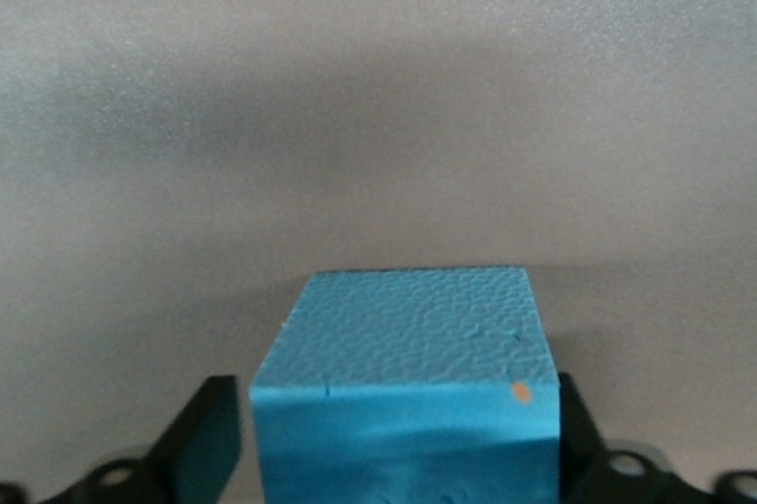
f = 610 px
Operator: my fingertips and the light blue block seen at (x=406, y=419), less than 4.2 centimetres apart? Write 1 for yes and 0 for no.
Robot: 0
